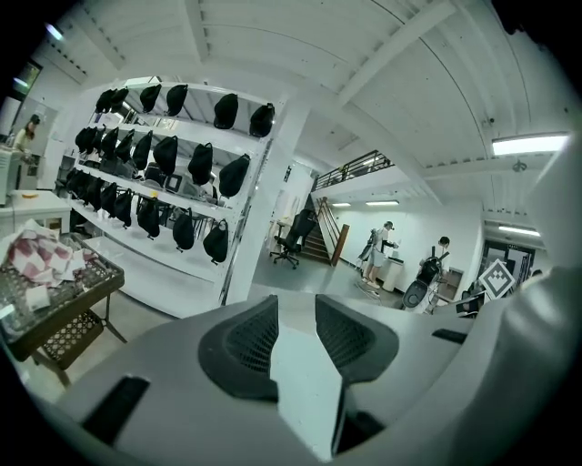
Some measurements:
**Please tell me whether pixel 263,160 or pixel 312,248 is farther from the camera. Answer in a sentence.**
When pixel 263,160 and pixel 312,248 are compared by camera distance, the farther is pixel 312,248.

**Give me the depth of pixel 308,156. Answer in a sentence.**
The camera is separated from pixel 308,156 by 6.80 metres.

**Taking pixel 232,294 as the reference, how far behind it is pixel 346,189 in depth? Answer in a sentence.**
Pixel 346,189 is farther from the camera than pixel 232,294 by 2.98 metres.

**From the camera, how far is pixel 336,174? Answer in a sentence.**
The depth of pixel 336,174 is 5.49 metres.

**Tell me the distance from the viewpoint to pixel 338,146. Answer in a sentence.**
From where the picture was taken, pixel 338,146 is about 6.32 metres away.

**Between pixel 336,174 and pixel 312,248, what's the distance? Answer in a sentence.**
The segment joining pixel 336,174 and pixel 312,248 has a length of 3.56 metres.

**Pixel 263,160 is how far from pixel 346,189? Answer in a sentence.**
Measured in 3D, the distance from pixel 346,189 to pixel 263,160 is 3.68 metres.

